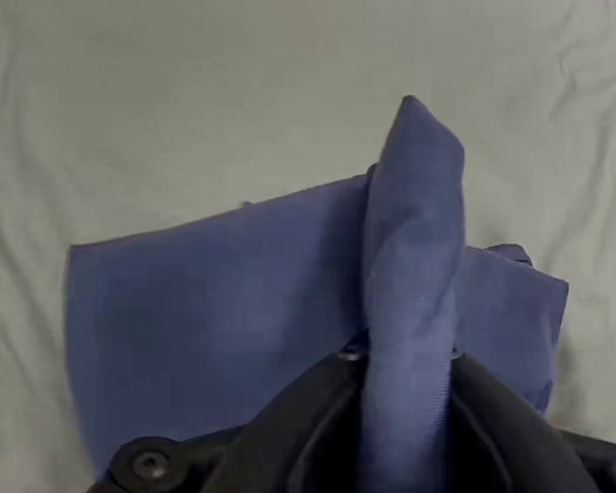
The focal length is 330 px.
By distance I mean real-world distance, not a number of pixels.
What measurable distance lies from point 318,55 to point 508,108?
0.17 metres

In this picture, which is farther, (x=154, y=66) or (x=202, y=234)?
(x=154, y=66)

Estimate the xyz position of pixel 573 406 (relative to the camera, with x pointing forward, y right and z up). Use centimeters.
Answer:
(17.7, 18.2, -13.2)

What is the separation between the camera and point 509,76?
9.90 inches

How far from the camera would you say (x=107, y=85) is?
0.20m

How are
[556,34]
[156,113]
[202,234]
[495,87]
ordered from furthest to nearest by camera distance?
1. [556,34]
2. [495,87]
3. [156,113]
4. [202,234]

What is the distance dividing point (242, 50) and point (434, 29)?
18.5 centimetres

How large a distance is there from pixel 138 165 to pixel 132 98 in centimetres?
5.4

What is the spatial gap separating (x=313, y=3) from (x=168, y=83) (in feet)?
0.49

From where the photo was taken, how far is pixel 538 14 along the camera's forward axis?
11.77 inches

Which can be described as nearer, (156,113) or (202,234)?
(202,234)

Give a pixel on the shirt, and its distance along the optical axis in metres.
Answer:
[208,312], 0.142 metres

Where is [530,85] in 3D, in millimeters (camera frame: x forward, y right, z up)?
(253, 220, 160)

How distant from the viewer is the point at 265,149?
202 mm

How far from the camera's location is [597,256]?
211 mm

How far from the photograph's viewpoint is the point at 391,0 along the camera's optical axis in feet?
0.85

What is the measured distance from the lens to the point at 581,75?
0.28m

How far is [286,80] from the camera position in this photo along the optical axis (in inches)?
8.55
